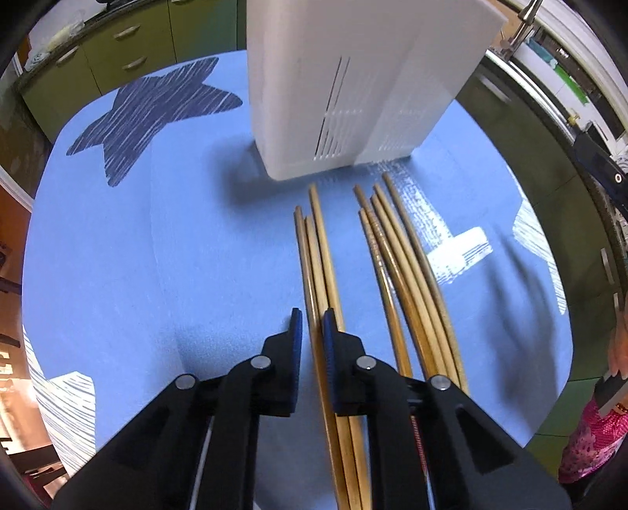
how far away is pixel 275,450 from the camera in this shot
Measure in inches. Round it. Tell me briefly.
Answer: The camera sees pixel 275,450 at a depth of 4 inches.
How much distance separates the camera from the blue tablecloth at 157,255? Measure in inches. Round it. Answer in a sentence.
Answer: The blue tablecloth at 157,255 lies at roughly 5 inches from the camera.
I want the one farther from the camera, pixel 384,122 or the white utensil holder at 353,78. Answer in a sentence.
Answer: In this photo, of pixel 384,122 and the white utensil holder at 353,78, the more distant one is pixel 384,122.
